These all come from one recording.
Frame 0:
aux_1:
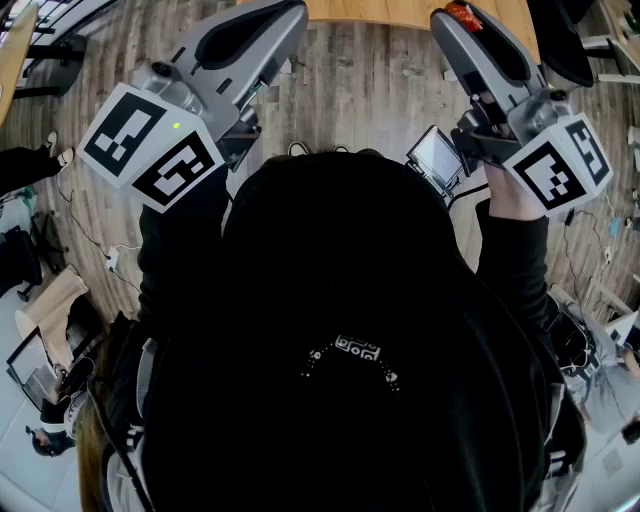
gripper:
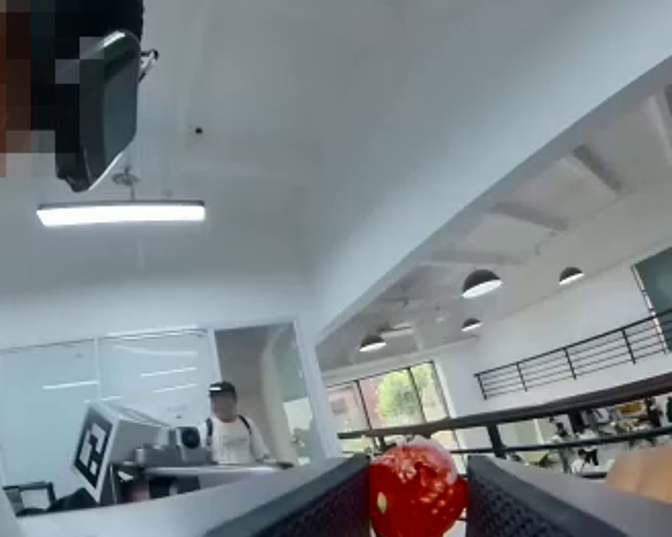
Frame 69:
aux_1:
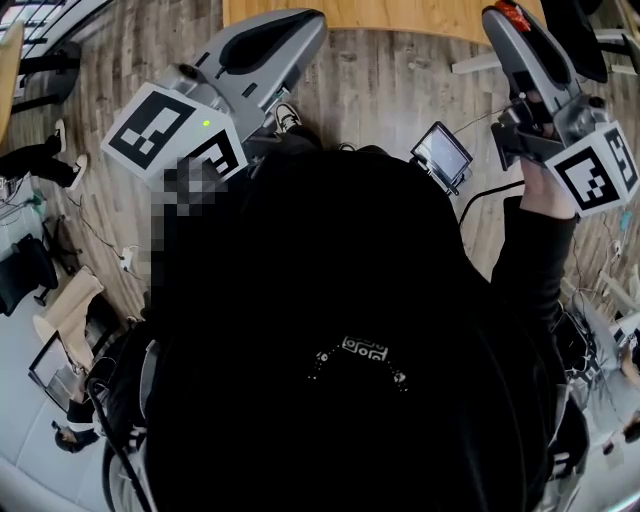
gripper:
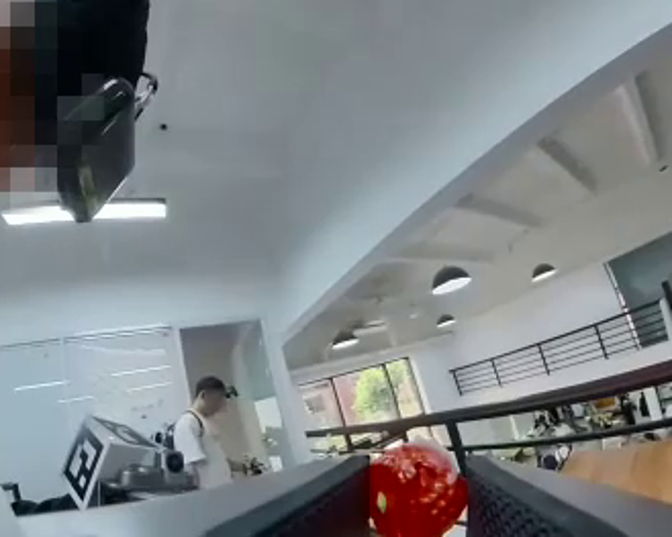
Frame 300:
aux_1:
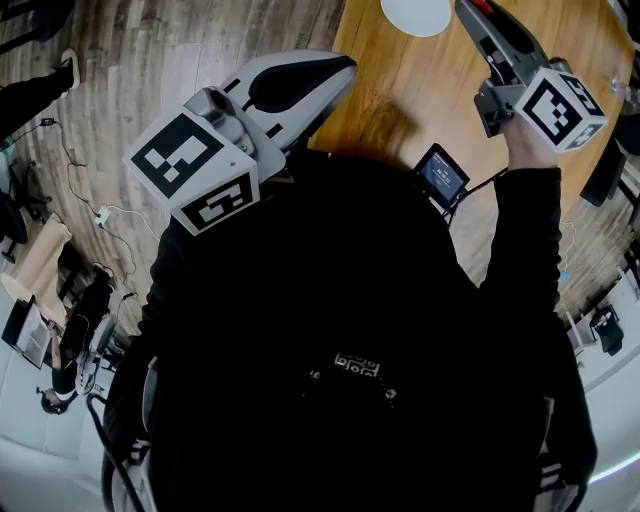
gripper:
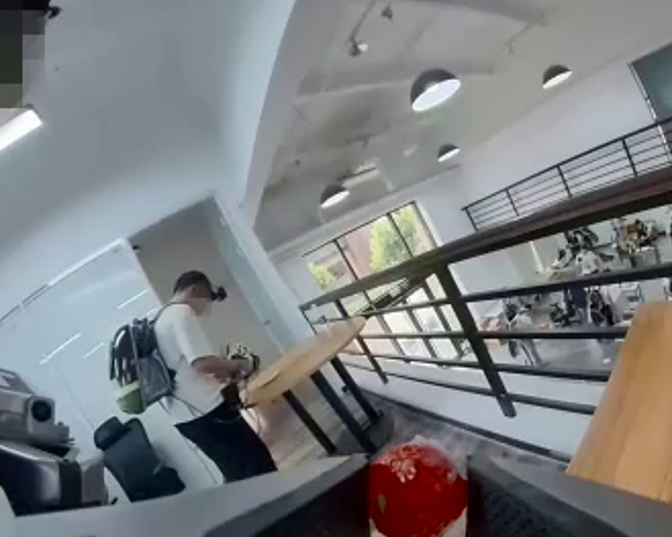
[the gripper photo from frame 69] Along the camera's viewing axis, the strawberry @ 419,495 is 0.08 m out.
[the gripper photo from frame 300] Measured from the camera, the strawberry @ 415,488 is 0.08 m away.
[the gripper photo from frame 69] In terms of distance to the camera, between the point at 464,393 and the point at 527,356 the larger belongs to the point at 464,393.
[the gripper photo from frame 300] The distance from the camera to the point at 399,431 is 1.67 m.
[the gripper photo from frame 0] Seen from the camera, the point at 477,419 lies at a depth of 1.35 m.
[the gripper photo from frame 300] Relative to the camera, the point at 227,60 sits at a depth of 1.56 m.
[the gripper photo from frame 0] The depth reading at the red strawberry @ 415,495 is 0.08 m.
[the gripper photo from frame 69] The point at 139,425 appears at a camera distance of 2.09 m.
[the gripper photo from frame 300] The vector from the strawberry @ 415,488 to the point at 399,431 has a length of 1.86 m.
